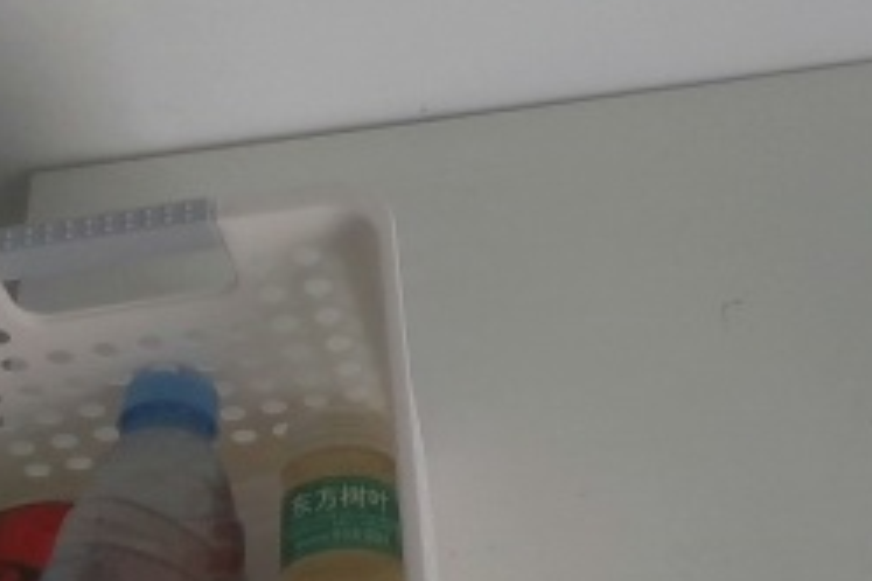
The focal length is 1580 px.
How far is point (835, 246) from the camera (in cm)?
64.1
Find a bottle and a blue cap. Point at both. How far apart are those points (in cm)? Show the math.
Bottle: pixel (152, 526), depth: about 48.6 cm
Blue cap: pixel (169, 390), depth: about 53.2 cm
Difference across the image: about 3.9 cm
Depth difference = 53.2 - 48.6 = 4.6 cm
Straight-line distance = sqrt(difference across the image^2 + depth difference^2) = sqrt(3.9^2 + 4.6^2) = 6.0 cm
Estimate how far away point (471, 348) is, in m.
0.63
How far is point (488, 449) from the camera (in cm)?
60.3
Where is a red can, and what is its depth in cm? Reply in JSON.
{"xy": [12, 540], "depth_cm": 54.3}
